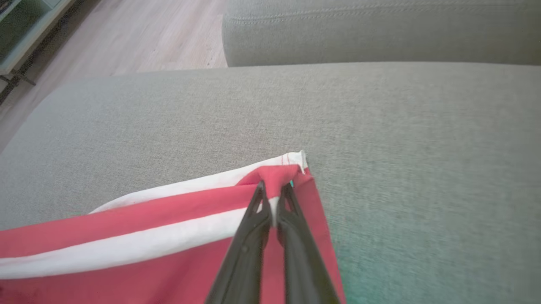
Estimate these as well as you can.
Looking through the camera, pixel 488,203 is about 12.2 centimetres away.
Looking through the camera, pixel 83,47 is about 150.7 centimetres away.
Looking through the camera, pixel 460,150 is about 13.9 centimetres away.
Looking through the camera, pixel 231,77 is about 25.0 centimetres away.
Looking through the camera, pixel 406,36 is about 30.1 centimetres away.
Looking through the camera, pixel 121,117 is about 28.4 centimetres away.
